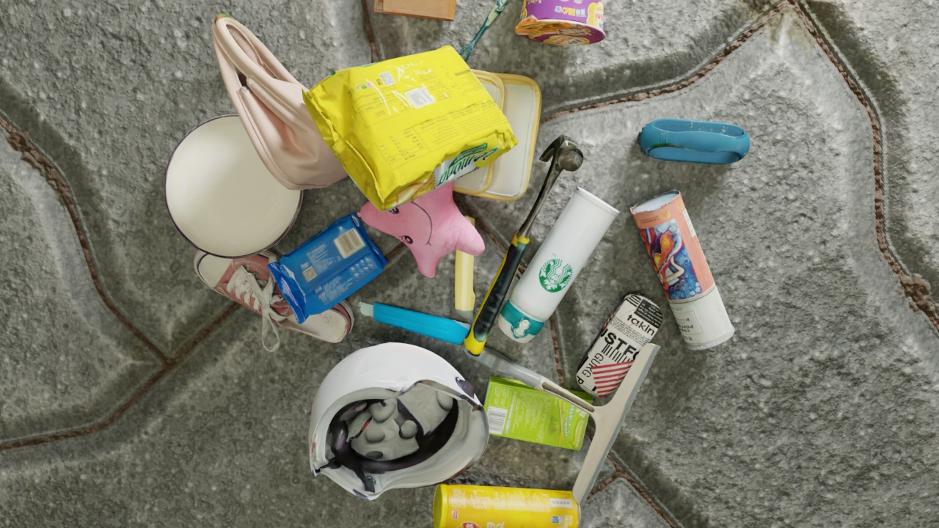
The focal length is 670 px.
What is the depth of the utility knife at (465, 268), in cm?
95.7
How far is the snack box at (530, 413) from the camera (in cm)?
100.7
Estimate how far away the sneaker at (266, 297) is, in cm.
93.4
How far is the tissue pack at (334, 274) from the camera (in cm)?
91.0
